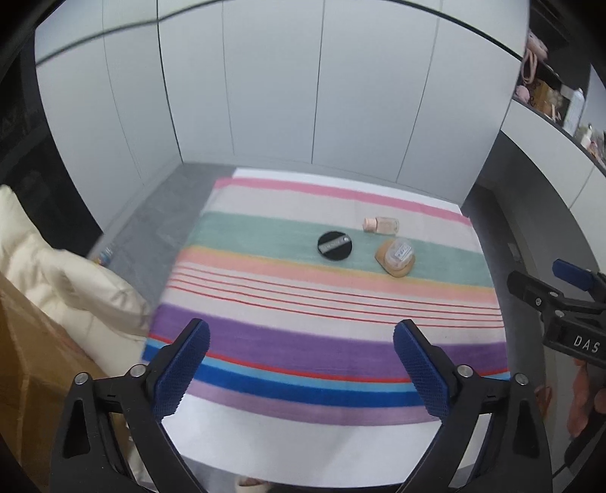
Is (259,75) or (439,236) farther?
(259,75)

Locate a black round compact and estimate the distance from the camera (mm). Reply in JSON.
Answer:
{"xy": [334, 245], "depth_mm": 354}

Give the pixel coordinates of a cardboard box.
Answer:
[26, 364]

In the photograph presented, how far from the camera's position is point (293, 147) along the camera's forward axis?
113.9 centimetres

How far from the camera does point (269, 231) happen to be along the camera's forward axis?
383 millimetres

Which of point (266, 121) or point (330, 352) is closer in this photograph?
point (330, 352)

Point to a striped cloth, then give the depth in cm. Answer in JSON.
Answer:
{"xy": [326, 314], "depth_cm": 30.0}

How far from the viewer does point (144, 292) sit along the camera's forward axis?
0.785m

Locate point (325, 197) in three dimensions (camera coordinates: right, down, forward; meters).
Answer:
(0.047, -0.114, 0.442)

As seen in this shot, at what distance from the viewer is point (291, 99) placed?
919mm

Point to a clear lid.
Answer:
(396,256)

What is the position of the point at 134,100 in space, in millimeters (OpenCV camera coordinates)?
(-856, -799, 754)

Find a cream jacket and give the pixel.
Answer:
[57,273]

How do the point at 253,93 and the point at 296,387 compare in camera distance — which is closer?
the point at 296,387

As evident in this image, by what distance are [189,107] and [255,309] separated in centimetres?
131.2

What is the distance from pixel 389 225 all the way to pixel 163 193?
1.274m

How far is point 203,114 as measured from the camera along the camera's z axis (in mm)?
1056

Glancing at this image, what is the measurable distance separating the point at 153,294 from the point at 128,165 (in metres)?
0.716

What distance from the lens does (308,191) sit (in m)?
0.452

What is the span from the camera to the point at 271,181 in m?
0.469

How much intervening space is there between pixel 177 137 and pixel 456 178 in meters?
1.680

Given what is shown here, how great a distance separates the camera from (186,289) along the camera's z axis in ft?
1.012
